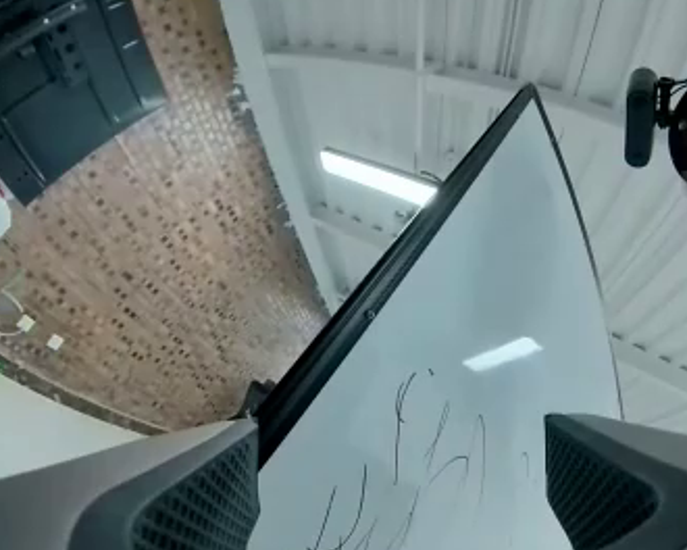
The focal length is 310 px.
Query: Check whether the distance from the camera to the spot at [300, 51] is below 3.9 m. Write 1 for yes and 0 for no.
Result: 1
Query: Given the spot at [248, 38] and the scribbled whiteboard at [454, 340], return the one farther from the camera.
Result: the spot at [248, 38]
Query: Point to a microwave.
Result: no microwave in view
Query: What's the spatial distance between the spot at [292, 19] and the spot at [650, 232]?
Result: 2.85 m
